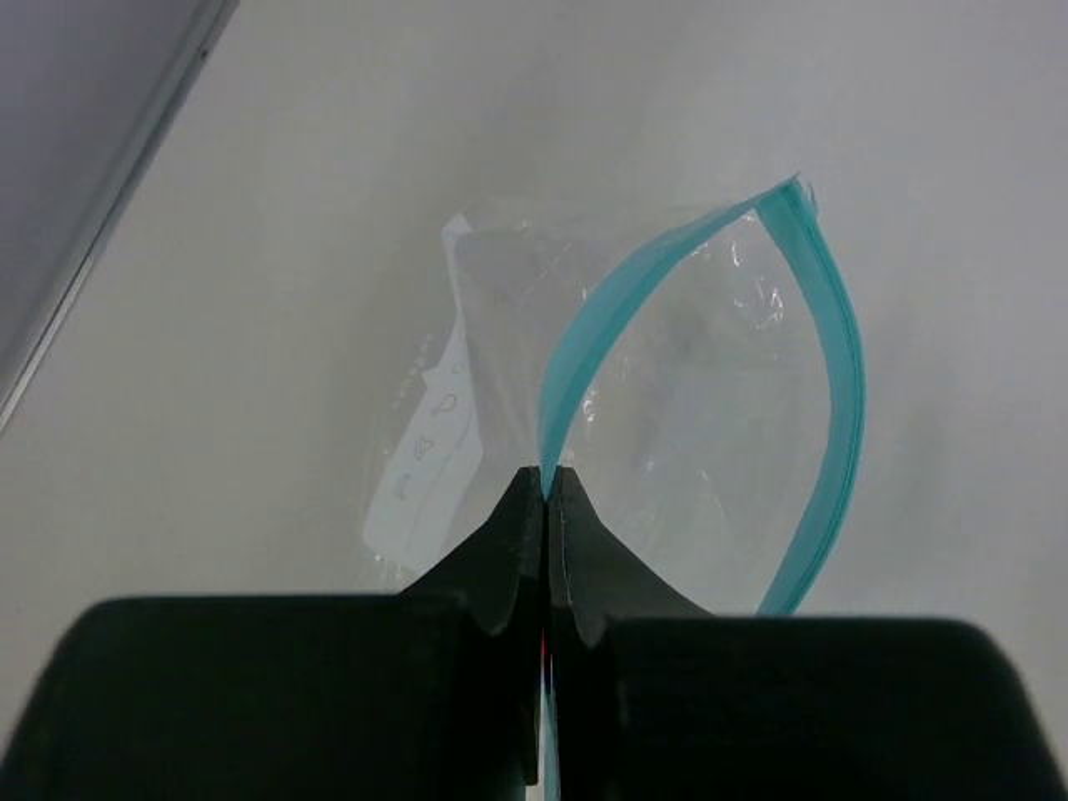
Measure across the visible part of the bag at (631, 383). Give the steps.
Physical size ≈ 20.6 cm
Endpoints: (438, 365), (863, 405)
Size in the image = √((863 - 438)² + (405 - 365)²) = 427 px
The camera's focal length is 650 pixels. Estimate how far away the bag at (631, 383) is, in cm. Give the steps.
Depth = focal length × physical size / size in the image = 650 × 20.6 / 427 = 31.4 cm
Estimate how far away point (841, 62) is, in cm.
33.1
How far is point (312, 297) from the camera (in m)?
0.36
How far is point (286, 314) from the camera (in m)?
0.36
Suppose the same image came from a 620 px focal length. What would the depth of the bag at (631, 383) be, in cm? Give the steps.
Depth = focal length × physical size / size in the image = 620 × 20.6 / 427 = 29.9 cm
